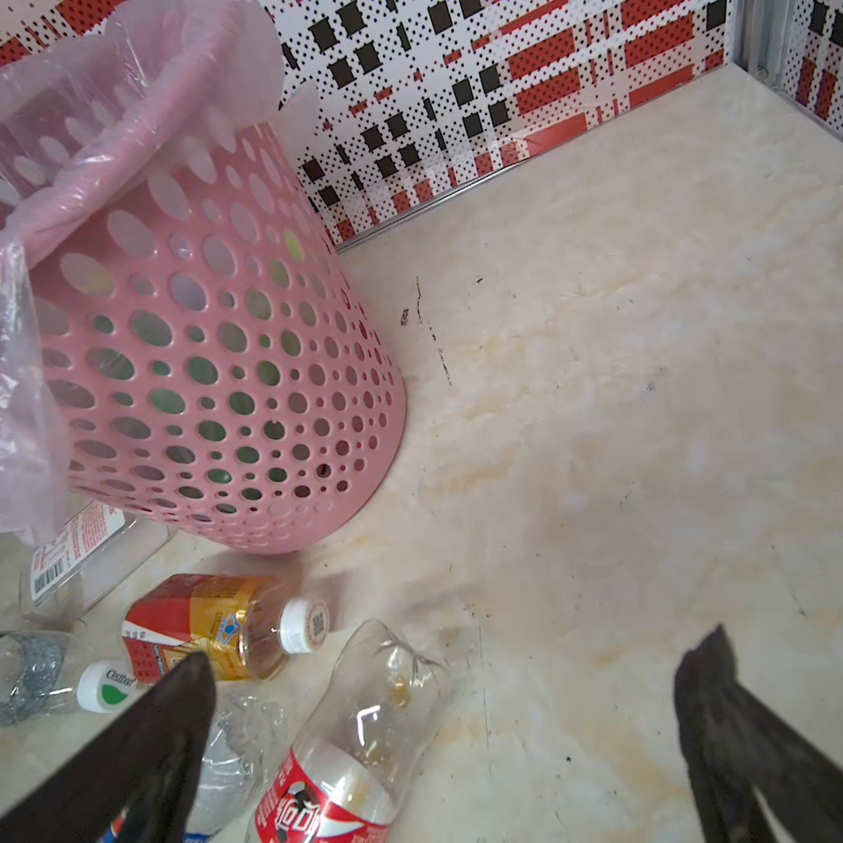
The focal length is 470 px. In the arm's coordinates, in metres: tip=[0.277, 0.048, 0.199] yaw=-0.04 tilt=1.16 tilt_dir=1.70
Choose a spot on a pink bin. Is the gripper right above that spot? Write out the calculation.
Pink bin: pixel (227, 352)
Going straight down, the gripper lands at: (580, 764)
Gap right in the image ≈ -0.115 m
Gap up in the image ≈ 0.143 m
Image right, in the arm's axes = (cos(yaw), sin(yaw)) = (cos(-0.04), sin(-0.04)) = (0.999, -0.040)
Image up, in the arm's axes = (-sin(yaw), cos(yaw)) = (0.040, 0.999)
Move = gap right · image right + gap up · image up = -0.115 · (0.999, -0.040) + 0.143 · (0.040, 0.999) = (-0.109, 0.147) m
Target = tip + move = (0.277, 0.048) + (-0.109, 0.147) = (0.168, 0.195) m
Distance to move = √((-0.109)² + 0.147²) = 0.183 m
Lined up (within 0.02 m)? 0.183 ≥ 0.02, so no
